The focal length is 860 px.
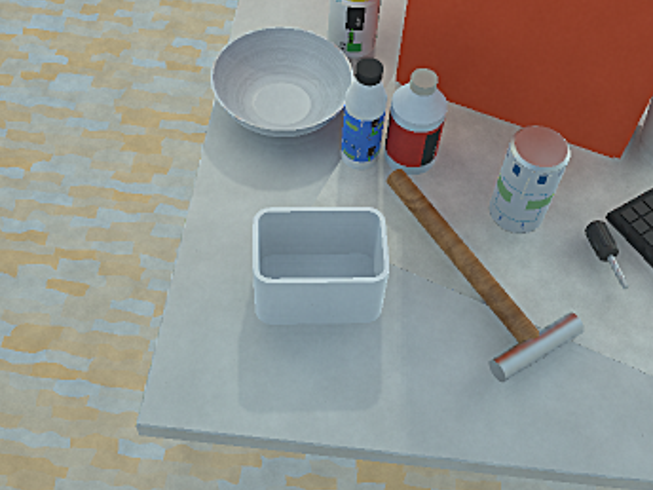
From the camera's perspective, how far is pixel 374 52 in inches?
45.85

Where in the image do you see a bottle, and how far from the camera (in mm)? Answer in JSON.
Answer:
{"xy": [363, 116], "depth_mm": 972}

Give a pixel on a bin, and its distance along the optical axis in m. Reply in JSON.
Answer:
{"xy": [319, 255], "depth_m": 0.975}

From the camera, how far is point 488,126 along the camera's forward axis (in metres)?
1.099

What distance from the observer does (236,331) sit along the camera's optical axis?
92.1 cm

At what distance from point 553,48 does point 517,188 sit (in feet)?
0.583

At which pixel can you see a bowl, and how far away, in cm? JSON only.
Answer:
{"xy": [281, 80], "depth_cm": 112.2}

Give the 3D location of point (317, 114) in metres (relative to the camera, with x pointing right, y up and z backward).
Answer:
(-0.010, 0.164, -1.089)

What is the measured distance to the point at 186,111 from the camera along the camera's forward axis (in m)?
2.112

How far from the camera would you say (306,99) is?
110.6cm

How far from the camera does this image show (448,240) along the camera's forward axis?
3.177 ft

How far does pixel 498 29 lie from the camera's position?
3.276 feet

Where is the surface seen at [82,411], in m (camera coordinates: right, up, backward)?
(-0.472, -0.323, -1.673)

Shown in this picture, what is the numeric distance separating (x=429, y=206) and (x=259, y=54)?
1.027 feet

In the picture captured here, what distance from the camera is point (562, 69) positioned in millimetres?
1004
